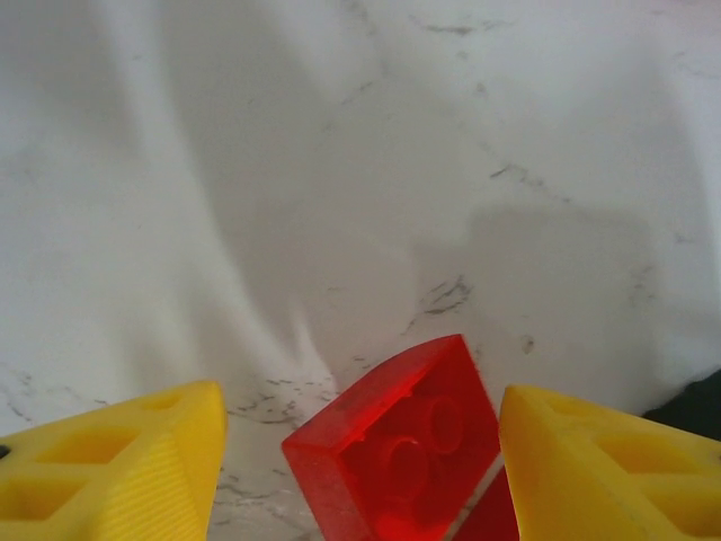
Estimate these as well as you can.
> What's the lateral misalignment of the translucent red lego at (394,452) relative to the jaws? [centimeters] Answer in JSON. Use signs: + is left.
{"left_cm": -0.7}
